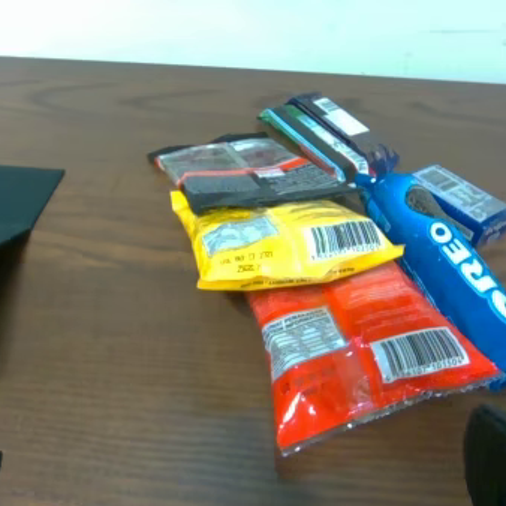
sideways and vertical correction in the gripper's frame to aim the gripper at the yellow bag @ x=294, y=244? 3.8 cm to the right, 2.7 cm down
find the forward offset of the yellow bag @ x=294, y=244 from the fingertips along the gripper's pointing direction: 17.4 cm
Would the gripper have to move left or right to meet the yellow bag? right
